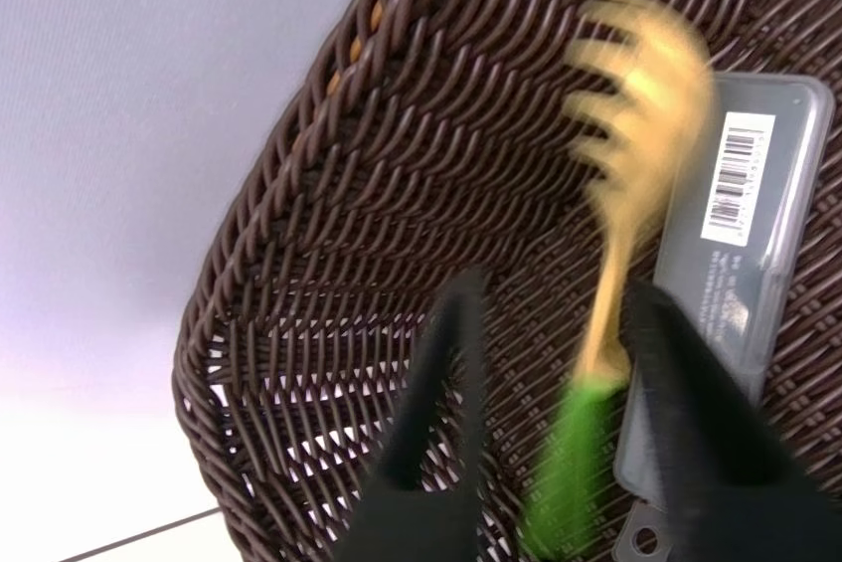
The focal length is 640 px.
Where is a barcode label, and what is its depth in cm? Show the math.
Location: (750, 127)
Edge pixels: (723, 242), (751, 113)
Apparent size = sqrt((751 - 723)^2 + (242 - 113)^2) = 132 px
Physical size: about 3.4 cm
Depth = focal length * physical size / apparent size = 640 * 3.4 / 132 = 16.5 cm
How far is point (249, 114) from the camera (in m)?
0.169
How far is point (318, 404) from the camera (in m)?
0.235
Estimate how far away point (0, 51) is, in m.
0.129
